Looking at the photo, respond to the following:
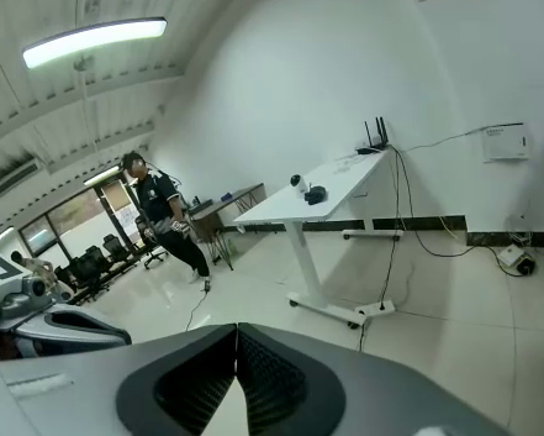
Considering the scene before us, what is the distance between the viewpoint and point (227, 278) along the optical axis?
1.933 m

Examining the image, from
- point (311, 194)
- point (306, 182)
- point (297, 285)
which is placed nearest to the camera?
point (311, 194)

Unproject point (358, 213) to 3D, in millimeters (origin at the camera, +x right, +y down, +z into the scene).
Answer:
(823, -55, 1749)

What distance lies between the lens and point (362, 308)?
983mm

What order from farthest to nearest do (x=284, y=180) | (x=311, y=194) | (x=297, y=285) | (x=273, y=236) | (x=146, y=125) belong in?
(x=146, y=125) > (x=273, y=236) > (x=284, y=180) > (x=297, y=285) > (x=311, y=194)

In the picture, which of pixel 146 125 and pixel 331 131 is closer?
pixel 331 131

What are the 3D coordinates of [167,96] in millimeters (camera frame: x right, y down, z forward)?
(-1744, -2178, 2687)

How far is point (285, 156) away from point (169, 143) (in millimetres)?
2722

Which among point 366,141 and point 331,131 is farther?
point 331,131

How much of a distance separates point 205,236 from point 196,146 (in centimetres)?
160.1

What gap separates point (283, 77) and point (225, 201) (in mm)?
1498

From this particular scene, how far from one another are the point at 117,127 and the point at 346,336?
14.707 ft

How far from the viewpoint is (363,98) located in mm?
1279

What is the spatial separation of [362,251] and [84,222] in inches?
219.74

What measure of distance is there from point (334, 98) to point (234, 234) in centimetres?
251.1

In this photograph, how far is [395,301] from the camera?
95.7 centimetres

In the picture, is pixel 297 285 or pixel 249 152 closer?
pixel 297 285

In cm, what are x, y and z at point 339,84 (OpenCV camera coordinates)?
(56.1, -105.1, 132.4)

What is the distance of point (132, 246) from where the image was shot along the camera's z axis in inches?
155.13

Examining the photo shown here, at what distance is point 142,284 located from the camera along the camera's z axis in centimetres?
263.8

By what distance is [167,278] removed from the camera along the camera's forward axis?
2507mm

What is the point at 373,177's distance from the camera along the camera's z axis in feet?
4.865

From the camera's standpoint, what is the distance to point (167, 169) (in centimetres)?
398.0
